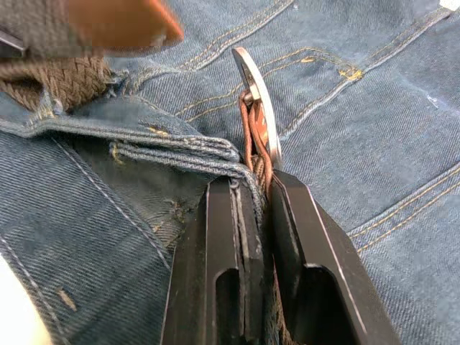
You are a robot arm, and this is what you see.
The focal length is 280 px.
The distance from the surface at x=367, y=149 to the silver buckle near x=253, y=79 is 8 cm.
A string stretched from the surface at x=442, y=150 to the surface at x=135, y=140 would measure 16 cm.
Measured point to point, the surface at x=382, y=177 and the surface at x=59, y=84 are 15 cm apart.
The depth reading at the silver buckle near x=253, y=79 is 10 cm.
